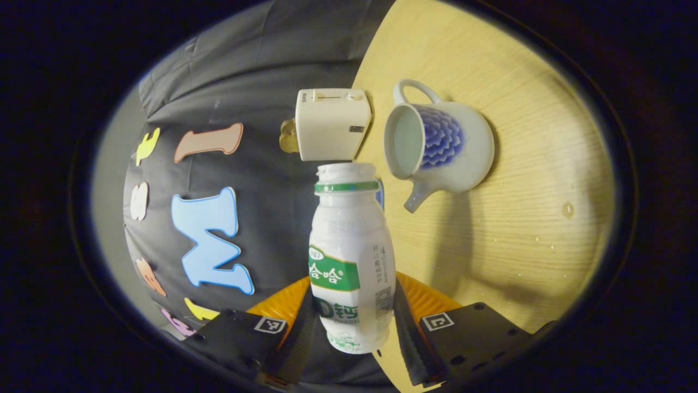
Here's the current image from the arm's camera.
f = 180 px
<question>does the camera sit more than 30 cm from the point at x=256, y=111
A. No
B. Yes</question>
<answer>B</answer>
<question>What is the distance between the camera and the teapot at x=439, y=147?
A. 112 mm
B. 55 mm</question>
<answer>A</answer>
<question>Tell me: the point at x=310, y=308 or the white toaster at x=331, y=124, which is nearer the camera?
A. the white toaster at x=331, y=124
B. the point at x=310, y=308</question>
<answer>B</answer>
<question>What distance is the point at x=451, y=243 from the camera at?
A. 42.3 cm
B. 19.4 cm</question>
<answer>B</answer>
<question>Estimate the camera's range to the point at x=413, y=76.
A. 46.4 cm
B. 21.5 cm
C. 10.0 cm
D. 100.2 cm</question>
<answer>B</answer>
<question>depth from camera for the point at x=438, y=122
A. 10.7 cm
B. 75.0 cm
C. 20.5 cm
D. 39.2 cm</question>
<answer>A</answer>
